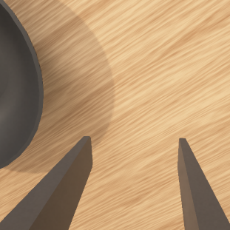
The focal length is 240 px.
Please report the distance between the lens and pixel <105, 91>. In centimeters, please.
Answer: 22 centimeters
Could you estimate how far pixel <123, 6> is from the camera (centimeters)?
Answer: 19 centimeters
Does the gap between the lens and pixel <104, 141> exceed 10 centimeters?
Answer: yes
What is the depth value of pixel <34, 177> (centimeters)?
Answer: 27 centimeters
